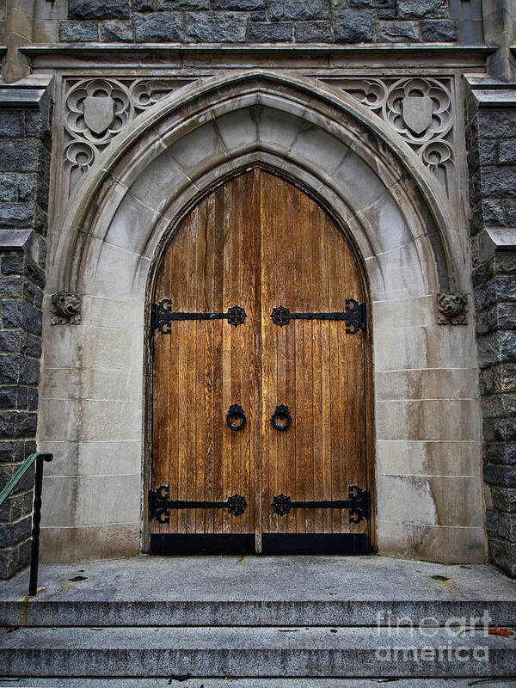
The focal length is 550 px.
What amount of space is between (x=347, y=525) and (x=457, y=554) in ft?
2.69

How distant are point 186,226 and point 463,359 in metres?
2.47

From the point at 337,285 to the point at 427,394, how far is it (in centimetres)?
114

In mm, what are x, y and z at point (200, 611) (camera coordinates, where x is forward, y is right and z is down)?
(3170, -328, 1531)

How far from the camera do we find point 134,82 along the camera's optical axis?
4410 millimetres

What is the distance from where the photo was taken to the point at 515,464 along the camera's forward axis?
3.71 metres

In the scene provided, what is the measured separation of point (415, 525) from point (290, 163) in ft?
10.0

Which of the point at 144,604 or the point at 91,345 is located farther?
the point at 91,345

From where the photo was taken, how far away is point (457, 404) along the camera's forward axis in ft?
13.5

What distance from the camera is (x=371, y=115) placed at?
436cm

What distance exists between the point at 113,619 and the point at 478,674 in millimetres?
1995

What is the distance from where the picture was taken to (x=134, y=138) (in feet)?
14.1

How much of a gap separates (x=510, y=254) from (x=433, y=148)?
112 centimetres

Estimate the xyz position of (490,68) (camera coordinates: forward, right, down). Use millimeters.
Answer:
(4336, 1825, -2162)

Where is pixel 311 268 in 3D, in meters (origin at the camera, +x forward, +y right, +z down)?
(4.60, 0.45, -0.63)

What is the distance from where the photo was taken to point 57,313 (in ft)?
13.6

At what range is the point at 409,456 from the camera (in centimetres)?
418

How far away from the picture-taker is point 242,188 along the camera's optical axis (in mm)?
4707

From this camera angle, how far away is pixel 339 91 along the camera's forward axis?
4414mm

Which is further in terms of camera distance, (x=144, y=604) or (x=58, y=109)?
(x=58, y=109)

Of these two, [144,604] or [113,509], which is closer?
[144,604]
